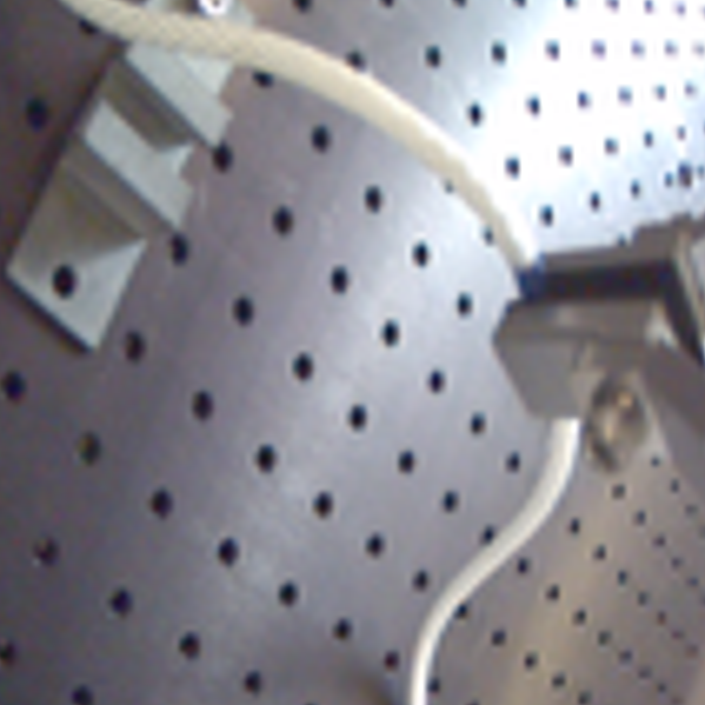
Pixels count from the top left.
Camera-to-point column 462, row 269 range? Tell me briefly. Somewhere near 0.26 meters.
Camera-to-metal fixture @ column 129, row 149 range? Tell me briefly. Somewhere near 0.16 meters.
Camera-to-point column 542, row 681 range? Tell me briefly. Somewhere near 0.29 meters.
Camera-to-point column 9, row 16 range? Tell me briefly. Somewhere near 0.16 meters.
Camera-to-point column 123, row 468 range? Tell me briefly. Somewhere near 0.19 meters.
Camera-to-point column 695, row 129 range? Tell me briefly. Somewhere near 0.36 meters.
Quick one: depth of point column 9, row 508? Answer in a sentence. Point column 9, row 508 sits about 0.17 meters away.
